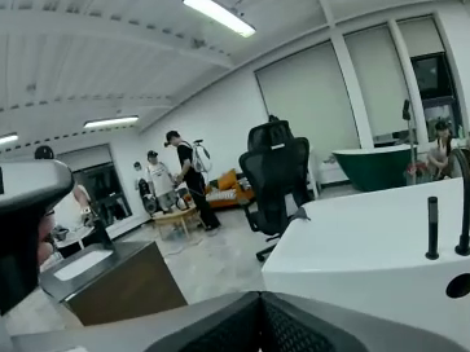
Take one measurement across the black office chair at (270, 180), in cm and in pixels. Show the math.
Actual size ≈ 42.3 cm
Edges: (249, 181), (306, 180)
Size in pixels = √((306 − 249)² + (181 − 180)²) = 57 px
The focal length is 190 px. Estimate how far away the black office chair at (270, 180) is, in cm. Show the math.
Distance from the camera = focal length × actual size / size in pixels = 190 × 42.3 / 57 = 141.0 cm
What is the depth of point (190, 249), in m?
2.538
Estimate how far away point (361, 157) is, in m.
2.448
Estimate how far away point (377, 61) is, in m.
2.563
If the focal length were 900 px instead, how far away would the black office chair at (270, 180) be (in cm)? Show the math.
Distance from the camera = focal length × actual size / size in pixels = 900 × 42.3 / 57 = 667.9 cm
